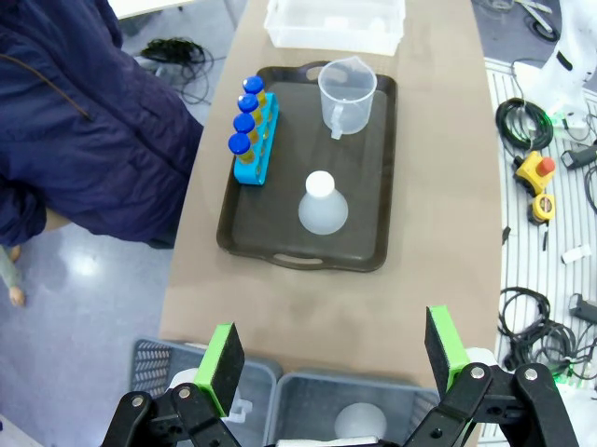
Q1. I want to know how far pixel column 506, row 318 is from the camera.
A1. Looks like 63.4 centimetres.

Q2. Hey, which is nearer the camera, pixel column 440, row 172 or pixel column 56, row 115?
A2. Pixel column 56, row 115 is closer.

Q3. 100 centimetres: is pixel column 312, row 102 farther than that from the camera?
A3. no

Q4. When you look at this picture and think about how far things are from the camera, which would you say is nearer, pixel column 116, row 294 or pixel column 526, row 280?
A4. It's pixel column 526, row 280.

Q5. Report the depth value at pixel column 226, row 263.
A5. It's roughly 58.5 centimetres from the lens.

